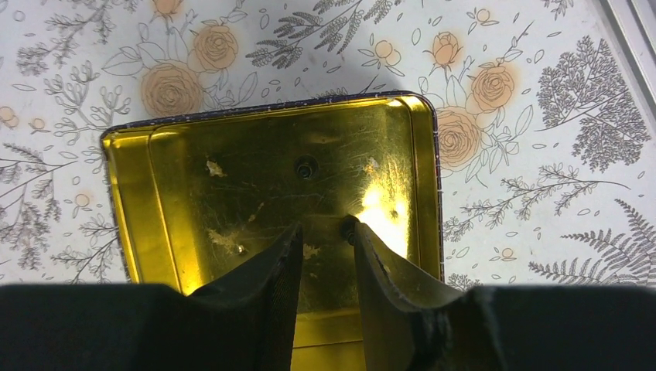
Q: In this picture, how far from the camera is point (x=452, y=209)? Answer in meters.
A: Approximately 0.229 m
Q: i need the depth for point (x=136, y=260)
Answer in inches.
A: Approximately 7.3 in
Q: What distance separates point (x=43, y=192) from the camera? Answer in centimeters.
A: Approximately 22.3 cm
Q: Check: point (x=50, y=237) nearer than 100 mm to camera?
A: No
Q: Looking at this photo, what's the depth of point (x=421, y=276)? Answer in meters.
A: Approximately 0.087 m
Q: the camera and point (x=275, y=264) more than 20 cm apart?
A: No
